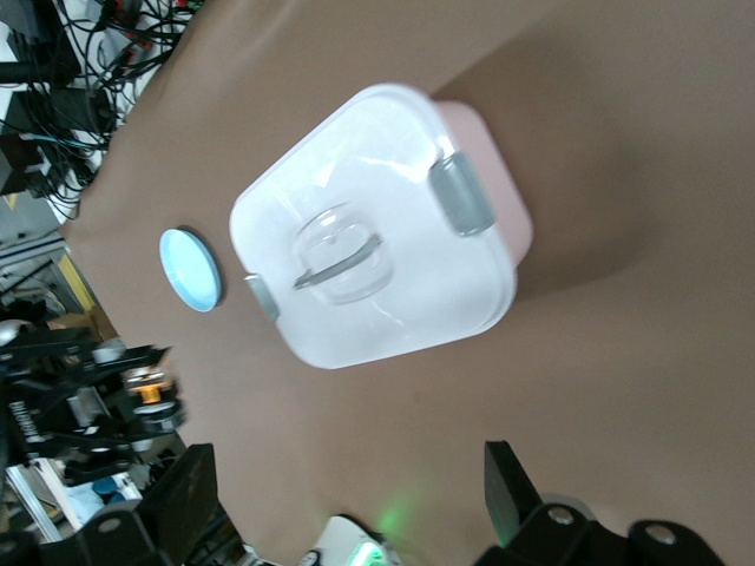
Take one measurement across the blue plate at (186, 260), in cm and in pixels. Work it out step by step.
Actual span: about 18.1 cm
Edge pixels: (171, 230), (210, 309)
Span in the image = sqrt((210 - 171)^2 + (309 - 230)^2) = 88 px
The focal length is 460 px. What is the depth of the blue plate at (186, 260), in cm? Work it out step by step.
Distance from the camera = focal length * actual span / span in the image = 460 * 18.1 / 88 = 94.6 cm
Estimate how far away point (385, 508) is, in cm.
89.8
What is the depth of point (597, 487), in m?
0.58
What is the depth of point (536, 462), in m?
0.63
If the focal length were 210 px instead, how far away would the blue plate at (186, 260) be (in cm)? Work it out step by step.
Distance from the camera = focal length * actual span / span in the image = 210 * 18.1 / 88 = 43.2 cm
